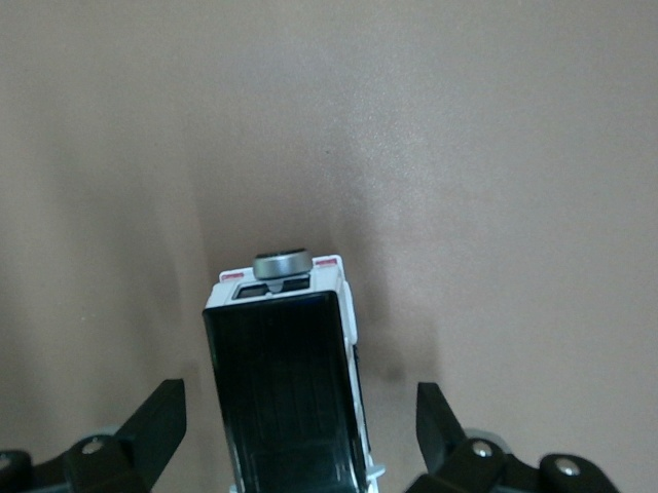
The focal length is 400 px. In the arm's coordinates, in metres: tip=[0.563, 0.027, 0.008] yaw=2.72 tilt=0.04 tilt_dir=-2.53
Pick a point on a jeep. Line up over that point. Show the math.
Jeep: pixel (283, 380)
Going straight down, the gripper lands at: (305, 392)
Error right in the image ≈ -0.005 m
Error up in the image ≈ 0.021 m
Image right, in the arm's axes = (cos(yaw), sin(yaw)) = (cos(2.72), sin(2.72)) = (-0.912, 0.409)
Image up, in the arm's axes = (-sin(yaw), cos(yaw)) = (-0.409, -0.912)
Move = error right × image right + error up × image up = -0.005 × (-0.912, 0.409) + 0.021 × (-0.409, -0.912) = (-0.004, -0.021) m
Target = tip + move = (0.563, 0.027) + (-0.004, -0.021) = (0.559, 0.006) m
Length of the move = √((-0.004)² + (-0.021)²) = 0.021 m
Lined up before moving (within 0.02 m)? 0.021 ≥ 0.02, so no
